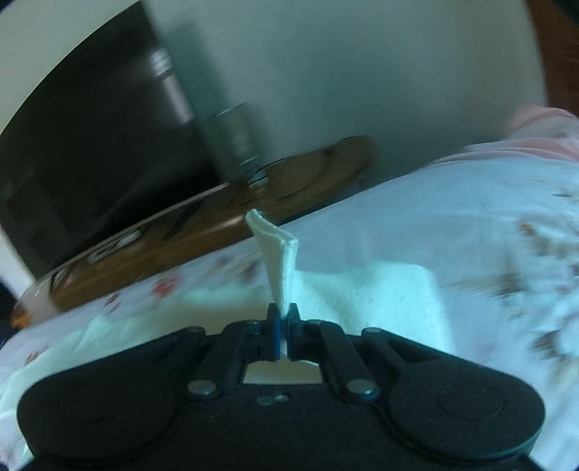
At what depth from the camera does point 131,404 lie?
0.04 meters

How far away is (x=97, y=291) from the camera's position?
2.673 feet

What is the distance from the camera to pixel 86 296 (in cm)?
82.2

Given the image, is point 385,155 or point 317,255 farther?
point 385,155

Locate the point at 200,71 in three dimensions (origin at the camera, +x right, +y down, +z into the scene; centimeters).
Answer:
(-29.4, -62.8, 79.1)

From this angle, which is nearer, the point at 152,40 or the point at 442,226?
the point at 442,226

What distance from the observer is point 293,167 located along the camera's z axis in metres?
0.89

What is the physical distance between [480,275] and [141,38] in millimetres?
900

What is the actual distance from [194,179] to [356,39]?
0.79 meters

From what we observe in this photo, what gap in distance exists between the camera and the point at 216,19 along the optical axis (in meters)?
0.69

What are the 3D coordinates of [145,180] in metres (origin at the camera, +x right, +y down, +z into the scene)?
(-0.434, -0.205, 0.756)

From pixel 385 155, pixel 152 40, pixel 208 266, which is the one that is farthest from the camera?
pixel 385 155

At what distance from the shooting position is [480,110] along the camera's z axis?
0.87 meters

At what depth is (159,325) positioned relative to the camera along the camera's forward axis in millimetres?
302

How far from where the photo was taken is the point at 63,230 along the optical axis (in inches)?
31.47

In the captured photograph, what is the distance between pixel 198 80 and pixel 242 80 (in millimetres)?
165

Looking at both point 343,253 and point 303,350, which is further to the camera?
point 343,253

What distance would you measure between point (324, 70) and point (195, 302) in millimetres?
916

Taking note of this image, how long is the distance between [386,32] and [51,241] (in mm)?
1593

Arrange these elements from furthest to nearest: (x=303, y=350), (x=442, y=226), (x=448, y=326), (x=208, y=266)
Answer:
(x=208, y=266), (x=442, y=226), (x=448, y=326), (x=303, y=350)

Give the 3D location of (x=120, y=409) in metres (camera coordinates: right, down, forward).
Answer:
(-0.035, 0.036, 0.042)

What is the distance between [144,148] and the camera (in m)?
0.70

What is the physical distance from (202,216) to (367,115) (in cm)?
72.3
